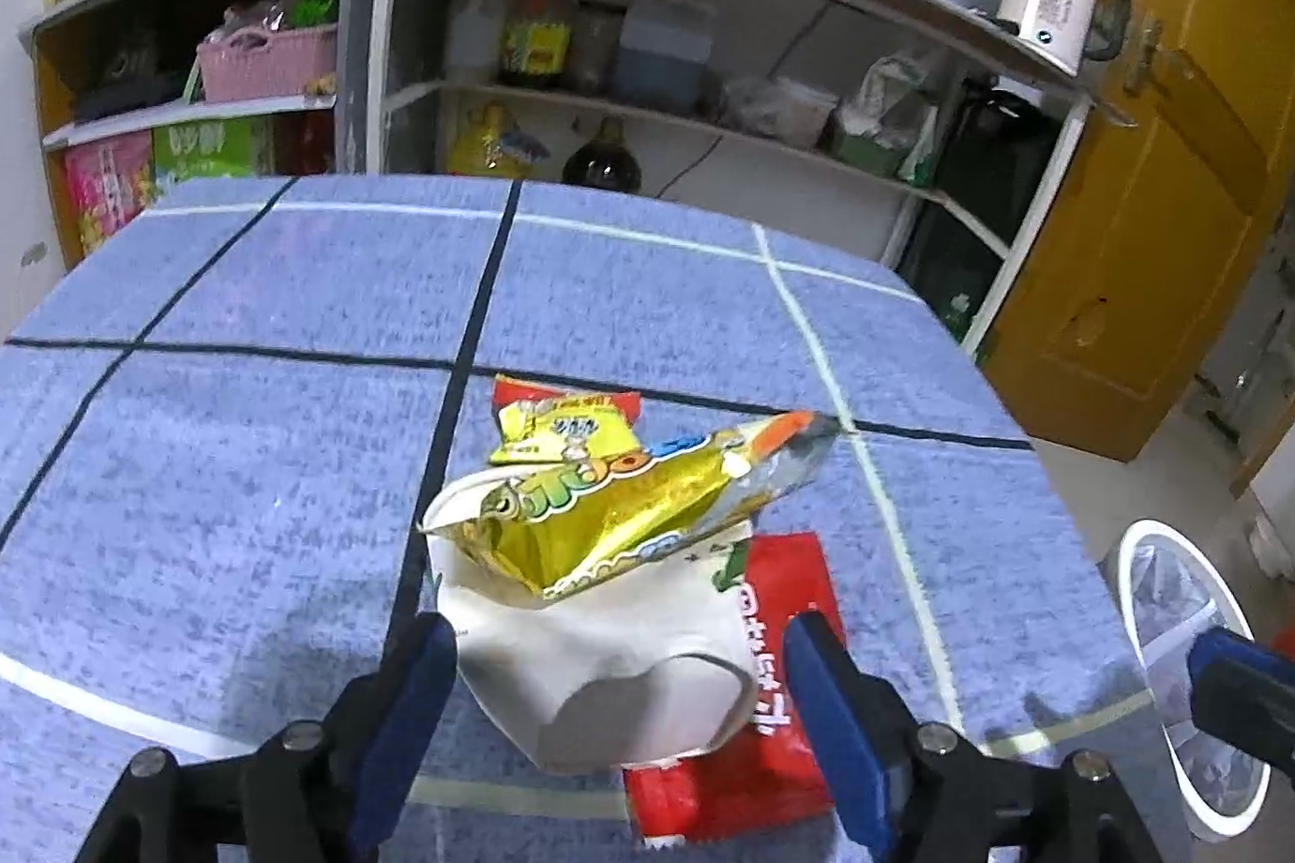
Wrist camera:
distance from camera to the blue checked tablecloth @ x=201, y=498 ... 0.151 m
white bag position in the image ... x=616, y=668
the yellow snack wrapper @ x=625, y=498 z-depth ... 0.135 m
